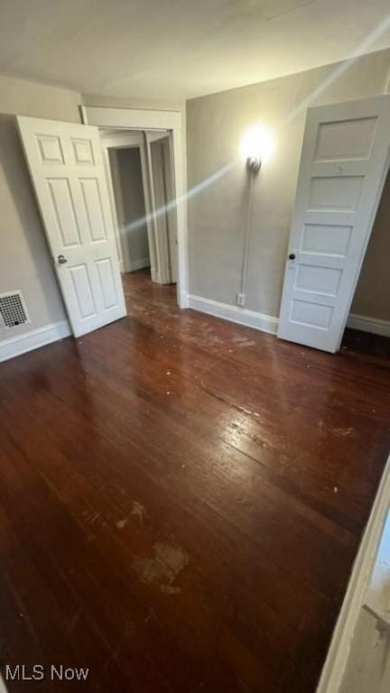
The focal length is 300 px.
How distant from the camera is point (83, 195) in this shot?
3014mm

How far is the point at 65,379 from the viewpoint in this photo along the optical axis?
107 inches

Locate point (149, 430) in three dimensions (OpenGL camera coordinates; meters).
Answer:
(-0.32, -0.60, -2.12)

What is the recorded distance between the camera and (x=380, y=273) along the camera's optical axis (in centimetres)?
303

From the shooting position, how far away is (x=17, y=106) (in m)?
2.48

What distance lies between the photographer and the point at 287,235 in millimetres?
2930

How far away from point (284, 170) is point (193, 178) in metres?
1.13

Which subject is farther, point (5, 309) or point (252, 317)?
point (252, 317)

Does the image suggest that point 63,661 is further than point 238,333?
No

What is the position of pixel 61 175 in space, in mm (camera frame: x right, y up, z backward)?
(-1245, 1600, -2793)

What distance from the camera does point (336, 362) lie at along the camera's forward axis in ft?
9.30

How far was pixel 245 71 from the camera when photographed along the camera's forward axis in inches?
93.5

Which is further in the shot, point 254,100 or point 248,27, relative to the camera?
point 254,100

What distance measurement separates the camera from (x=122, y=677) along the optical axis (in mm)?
1073

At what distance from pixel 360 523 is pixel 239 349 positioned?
186 cm

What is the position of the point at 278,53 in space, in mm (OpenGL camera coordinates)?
(571, 2002, -2041)

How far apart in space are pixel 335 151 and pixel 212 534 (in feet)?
9.18

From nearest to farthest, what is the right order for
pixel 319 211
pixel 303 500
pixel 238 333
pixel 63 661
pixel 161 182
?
pixel 63 661 → pixel 303 500 → pixel 319 211 → pixel 238 333 → pixel 161 182

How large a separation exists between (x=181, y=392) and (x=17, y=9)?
2365 mm

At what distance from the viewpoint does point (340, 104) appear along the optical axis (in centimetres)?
219

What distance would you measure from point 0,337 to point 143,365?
1.46 meters

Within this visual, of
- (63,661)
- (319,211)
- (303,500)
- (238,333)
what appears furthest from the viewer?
(238,333)

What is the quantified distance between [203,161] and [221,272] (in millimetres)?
1207
